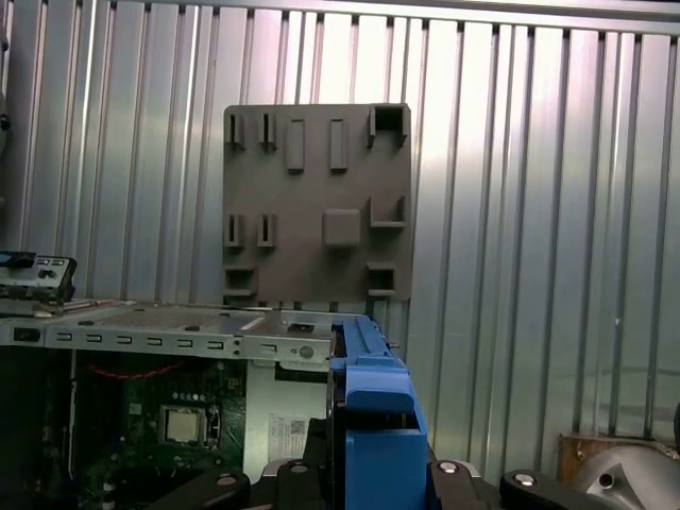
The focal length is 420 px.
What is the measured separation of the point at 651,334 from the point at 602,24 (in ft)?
1.150

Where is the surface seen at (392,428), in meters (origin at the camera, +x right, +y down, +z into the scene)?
(0.014, 0.045, 0.113)

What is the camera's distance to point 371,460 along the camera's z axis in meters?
0.108

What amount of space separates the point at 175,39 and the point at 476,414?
21.35 inches

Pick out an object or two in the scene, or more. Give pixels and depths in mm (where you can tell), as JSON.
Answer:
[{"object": "plate", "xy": [319, 203]}, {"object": "disk", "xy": [375, 414], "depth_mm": 114}]

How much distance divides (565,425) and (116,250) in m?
0.541

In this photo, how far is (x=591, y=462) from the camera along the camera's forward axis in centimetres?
44.5

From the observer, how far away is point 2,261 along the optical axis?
339 millimetres

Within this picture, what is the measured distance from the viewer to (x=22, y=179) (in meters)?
0.474

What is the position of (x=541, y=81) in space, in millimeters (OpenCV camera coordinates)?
(226, -202, 469)

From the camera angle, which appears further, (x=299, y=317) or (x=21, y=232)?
(x=21, y=232)

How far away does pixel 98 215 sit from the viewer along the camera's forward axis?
0.473 metres

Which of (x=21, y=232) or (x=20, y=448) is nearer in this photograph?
(x=20, y=448)

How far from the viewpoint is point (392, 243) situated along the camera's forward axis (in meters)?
0.461

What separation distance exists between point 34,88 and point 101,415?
373 mm

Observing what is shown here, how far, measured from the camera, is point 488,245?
0.467m

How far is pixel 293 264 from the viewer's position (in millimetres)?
460
